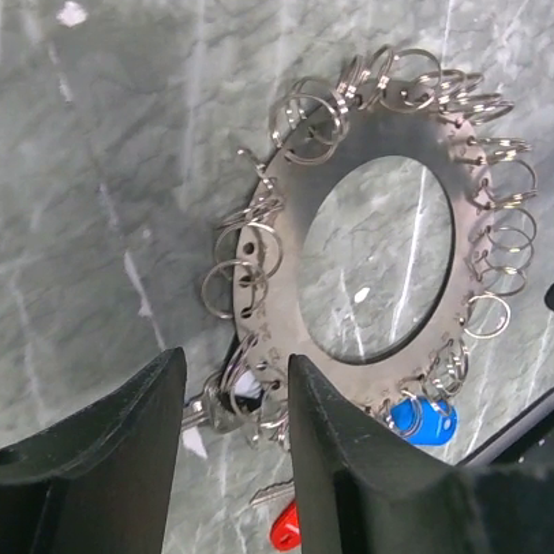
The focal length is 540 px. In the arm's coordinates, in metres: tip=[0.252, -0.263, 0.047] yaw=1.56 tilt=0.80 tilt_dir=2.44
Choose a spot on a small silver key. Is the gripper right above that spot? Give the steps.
Small silver key: pixel (265, 494)
Going straight down, the gripper lands at: (178, 325)
Offset right in the image ≈ 0.038 m
Offset up in the image ≈ -0.084 m
Image right, in the arm's axes = (cos(yaw), sin(yaw)) = (cos(1.56), sin(1.56)) = (0.011, 1.000)
Image up, in the arm's axes = (-sin(yaw), cos(yaw)) = (-1.000, 0.011)
Move = offset right * image right + offset up * image up = 0.038 * (0.011, 1.000) + (-0.084) * (-1.000, 0.011) = (0.084, 0.037) m
Goal = tip + move = (0.252, -0.263) + (0.084, 0.037) = (0.336, -0.226) m
Length of the move = sqrt(0.084^2 + 0.037^2) = 0.092 m
Lined up (within 0.02 m)? 0.092 >= 0.02, so no
